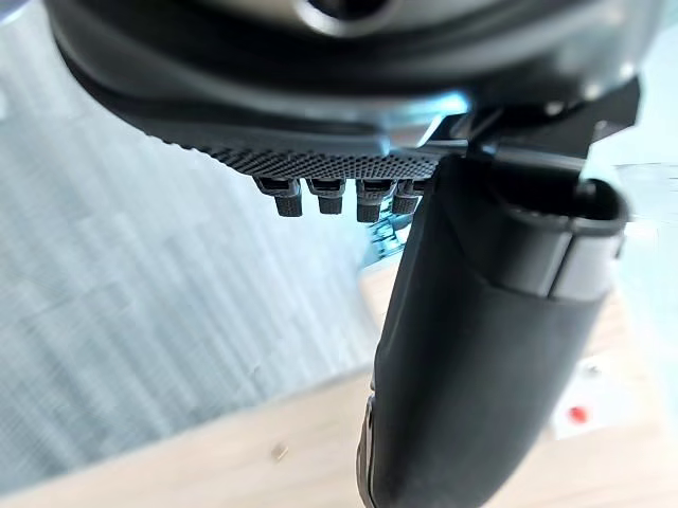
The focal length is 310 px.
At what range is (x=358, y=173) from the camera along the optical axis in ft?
0.249

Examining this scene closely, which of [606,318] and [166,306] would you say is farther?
[166,306]

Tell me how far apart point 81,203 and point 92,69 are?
1.066 meters

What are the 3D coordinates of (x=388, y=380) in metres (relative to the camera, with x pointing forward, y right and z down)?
(0.065, 0.007, 0.023)

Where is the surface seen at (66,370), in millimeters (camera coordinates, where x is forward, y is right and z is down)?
(671, -609, 217)

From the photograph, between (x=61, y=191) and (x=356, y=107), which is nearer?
(x=356, y=107)

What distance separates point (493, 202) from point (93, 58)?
0.062m

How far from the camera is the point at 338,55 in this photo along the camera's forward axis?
4.3cm

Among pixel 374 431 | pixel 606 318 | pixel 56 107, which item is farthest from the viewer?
pixel 56 107

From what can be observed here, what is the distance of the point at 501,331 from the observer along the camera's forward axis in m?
0.050

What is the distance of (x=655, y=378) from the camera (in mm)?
166

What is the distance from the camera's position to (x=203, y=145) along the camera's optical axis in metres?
0.061

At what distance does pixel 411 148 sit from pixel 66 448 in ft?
2.911

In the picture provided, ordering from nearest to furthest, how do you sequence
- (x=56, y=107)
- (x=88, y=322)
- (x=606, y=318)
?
(x=606, y=318)
(x=88, y=322)
(x=56, y=107)

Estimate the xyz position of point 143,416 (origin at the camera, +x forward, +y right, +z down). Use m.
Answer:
(0.776, -0.510, 0.360)

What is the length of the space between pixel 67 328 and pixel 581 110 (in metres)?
0.952

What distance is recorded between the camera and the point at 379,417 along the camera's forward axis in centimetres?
6.8

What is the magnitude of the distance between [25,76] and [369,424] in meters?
1.305

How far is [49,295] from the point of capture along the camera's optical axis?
2.294 ft

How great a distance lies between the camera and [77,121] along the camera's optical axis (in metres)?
0.930

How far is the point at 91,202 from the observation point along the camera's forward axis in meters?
0.875

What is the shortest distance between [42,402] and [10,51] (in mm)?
930
